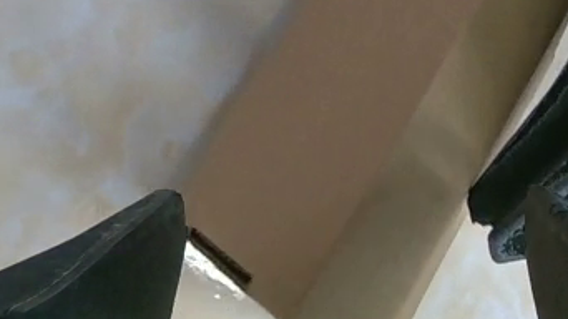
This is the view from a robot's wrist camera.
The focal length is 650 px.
gap between jaw tips and the box at [336, 170] (inches)? Leave out the unit.
0.6

